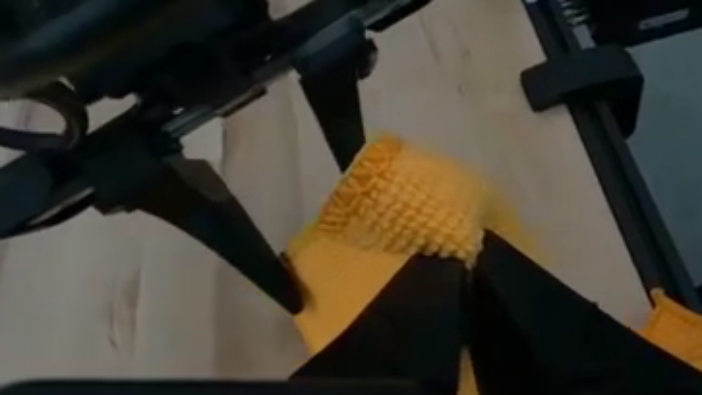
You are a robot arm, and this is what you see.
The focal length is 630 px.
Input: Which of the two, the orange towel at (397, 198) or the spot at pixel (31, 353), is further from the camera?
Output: My answer is the spot at pixel (31, 353).
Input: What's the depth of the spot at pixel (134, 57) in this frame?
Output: About 20 centimeters from the camera.
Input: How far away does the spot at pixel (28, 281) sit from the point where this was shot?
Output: Close to 36 centimeters.
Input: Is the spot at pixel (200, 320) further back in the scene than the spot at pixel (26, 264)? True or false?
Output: false
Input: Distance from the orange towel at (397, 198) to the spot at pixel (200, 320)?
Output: Best guess: 24 centimeters.
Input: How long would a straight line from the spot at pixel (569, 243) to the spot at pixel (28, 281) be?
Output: ~29 centimeters
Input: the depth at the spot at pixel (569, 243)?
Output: The depth is 29 centimeters.
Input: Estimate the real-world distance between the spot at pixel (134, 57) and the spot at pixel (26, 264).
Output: Around 22 centimeters.
